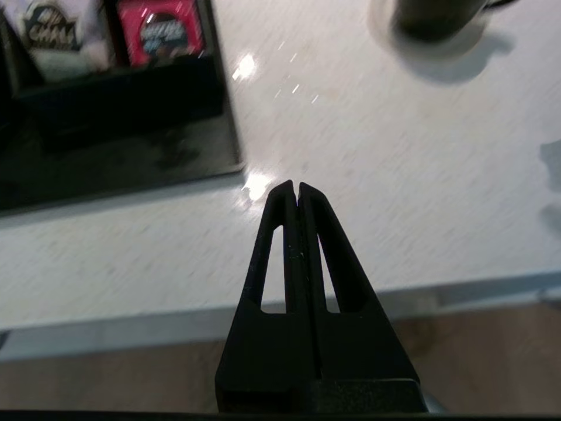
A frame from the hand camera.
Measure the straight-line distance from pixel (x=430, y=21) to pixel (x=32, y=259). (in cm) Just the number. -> 42.1
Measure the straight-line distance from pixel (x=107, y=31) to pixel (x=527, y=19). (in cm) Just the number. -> 40.9
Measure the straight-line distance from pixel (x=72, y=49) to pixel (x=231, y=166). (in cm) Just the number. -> 16.4
